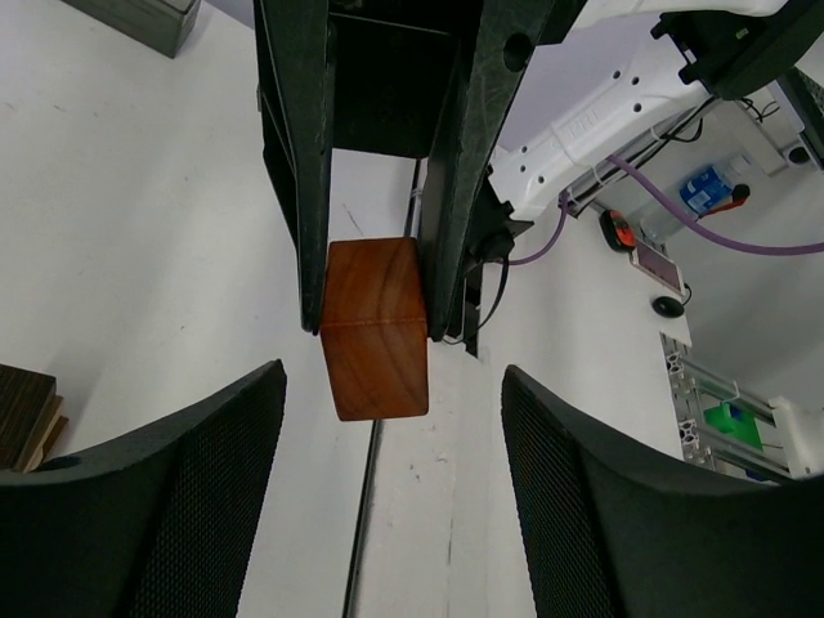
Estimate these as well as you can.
Q: What's the fingertip-to-target distance if the target is the dark brown grained wooden cube at (374, 321)? (Unit: centimeters) A rough figure will do. Answer in a sentence.
A: The fingertips are 2 centimetres from the dark brown grained wooden cube at (374, 321).
